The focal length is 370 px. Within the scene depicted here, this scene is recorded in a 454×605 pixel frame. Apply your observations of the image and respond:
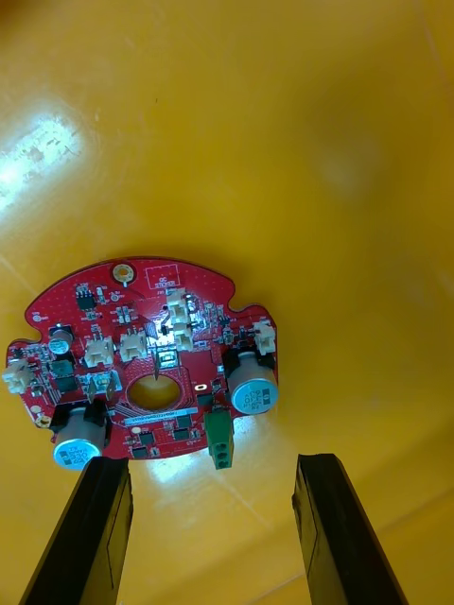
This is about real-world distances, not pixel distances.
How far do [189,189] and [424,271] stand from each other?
92 millimetres

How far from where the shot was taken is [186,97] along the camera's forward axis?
11.0 centimetres

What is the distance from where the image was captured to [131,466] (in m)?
0.157

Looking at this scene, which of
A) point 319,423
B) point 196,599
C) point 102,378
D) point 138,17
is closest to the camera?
point 138,17

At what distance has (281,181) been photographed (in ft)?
0.399

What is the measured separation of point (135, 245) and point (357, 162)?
3.08 inches

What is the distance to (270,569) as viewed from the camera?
0.189 meters

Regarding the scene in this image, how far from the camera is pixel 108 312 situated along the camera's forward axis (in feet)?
0.392

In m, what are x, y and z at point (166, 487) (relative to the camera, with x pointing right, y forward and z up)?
(-0.023, 0.163, -0.086)

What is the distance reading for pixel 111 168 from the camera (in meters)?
0.115

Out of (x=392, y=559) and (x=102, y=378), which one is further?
(x=392, y=559)

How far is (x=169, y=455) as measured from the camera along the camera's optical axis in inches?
6.01

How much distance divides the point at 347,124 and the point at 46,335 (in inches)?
4.66

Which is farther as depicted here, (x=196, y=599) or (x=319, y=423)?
(x=196, y=599)

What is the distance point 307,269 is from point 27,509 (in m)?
0.157

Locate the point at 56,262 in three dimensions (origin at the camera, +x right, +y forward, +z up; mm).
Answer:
(-54, 124, 10)

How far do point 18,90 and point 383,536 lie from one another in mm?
242

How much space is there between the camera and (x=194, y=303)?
0.123 meters

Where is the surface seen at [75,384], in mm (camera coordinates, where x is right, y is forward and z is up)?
(-50, 130, -32)

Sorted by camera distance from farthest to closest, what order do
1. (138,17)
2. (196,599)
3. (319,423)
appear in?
(196,599), (319,423), (138,17)

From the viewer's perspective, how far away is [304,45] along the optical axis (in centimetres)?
10.8

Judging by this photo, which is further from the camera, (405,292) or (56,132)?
(405,292)

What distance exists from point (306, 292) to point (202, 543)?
0.441ft
